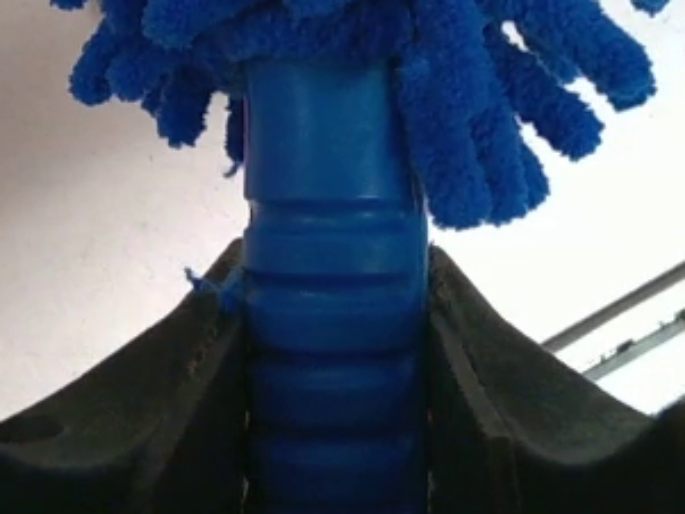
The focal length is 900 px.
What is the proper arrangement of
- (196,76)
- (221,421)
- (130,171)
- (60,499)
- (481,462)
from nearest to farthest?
(60,499) < (481,462) < (221,421) < (196,76) < (130,171)

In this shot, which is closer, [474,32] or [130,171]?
[474,32]

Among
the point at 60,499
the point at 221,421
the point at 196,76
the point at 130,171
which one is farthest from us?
the point at 130,171

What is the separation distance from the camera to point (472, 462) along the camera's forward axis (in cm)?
8.0

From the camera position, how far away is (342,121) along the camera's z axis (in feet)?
0.358

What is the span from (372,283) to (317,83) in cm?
2.6

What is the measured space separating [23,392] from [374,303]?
0.860 feet

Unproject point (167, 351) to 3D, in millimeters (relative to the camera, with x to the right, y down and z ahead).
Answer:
(-19, 10, 100)

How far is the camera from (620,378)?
34.6 centimetres

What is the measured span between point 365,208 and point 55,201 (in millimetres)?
240

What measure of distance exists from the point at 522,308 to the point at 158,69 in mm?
244

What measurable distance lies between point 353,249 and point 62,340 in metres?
0.251

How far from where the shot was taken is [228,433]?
104mm

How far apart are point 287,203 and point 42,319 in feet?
0.813

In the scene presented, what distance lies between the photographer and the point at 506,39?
11.1cm

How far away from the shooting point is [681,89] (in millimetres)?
324

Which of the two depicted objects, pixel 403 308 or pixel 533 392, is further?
pixel 403 308

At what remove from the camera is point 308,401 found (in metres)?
0.113

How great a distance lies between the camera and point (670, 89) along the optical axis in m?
0.324

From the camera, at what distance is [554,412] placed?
8.2 cm

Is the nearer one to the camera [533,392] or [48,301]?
[533,392]

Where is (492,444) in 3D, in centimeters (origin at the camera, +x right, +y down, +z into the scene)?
(1.2, 1.4, 7.1)

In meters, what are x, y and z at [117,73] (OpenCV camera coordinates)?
(-0.030, -0.024, 0.117)
